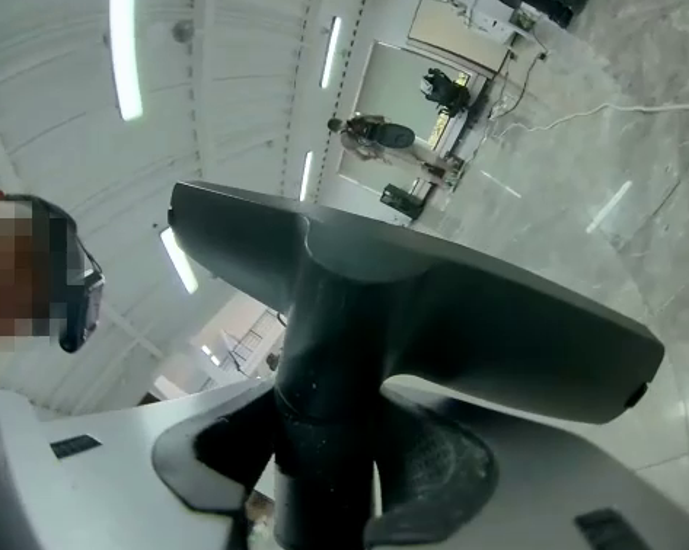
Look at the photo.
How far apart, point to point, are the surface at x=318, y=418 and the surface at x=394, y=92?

approximately 5.20 meters

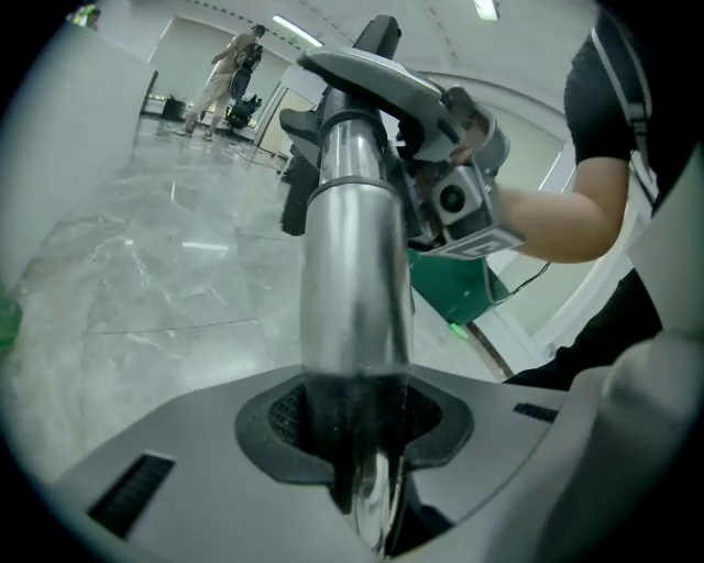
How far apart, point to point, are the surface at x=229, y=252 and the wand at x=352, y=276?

approximately 0.58 meters

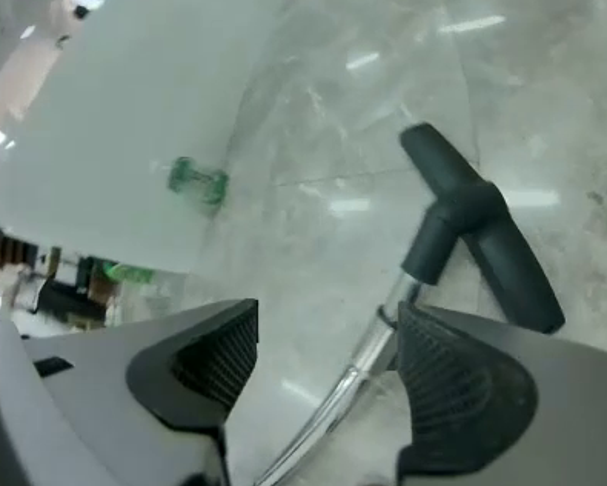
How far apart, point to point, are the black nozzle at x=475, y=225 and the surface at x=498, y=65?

approximately 0.24 meters

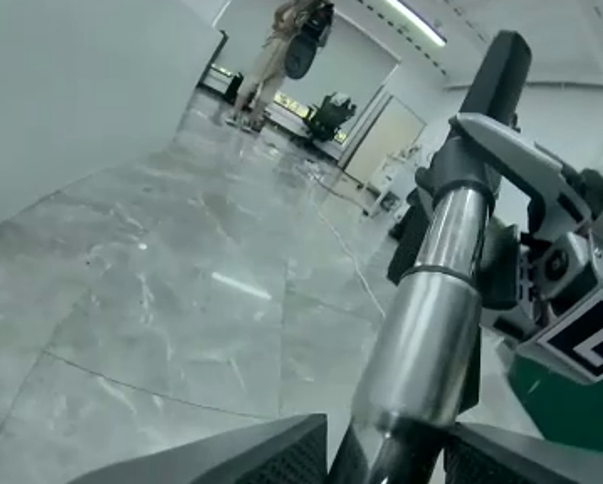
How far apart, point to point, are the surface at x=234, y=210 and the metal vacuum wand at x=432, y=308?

approximately 1.01 meters

